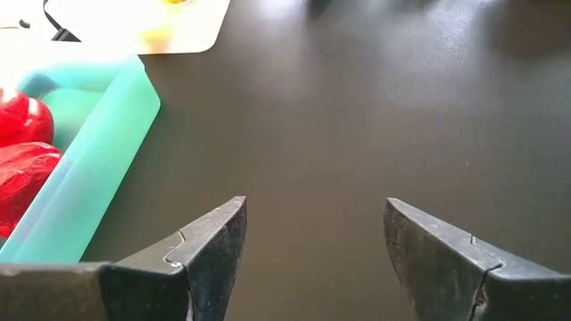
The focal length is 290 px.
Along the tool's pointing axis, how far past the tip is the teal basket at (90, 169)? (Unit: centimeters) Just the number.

12.2

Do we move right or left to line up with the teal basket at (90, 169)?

left

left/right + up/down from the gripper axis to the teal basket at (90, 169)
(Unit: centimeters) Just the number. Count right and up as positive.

-17.3, -2.9

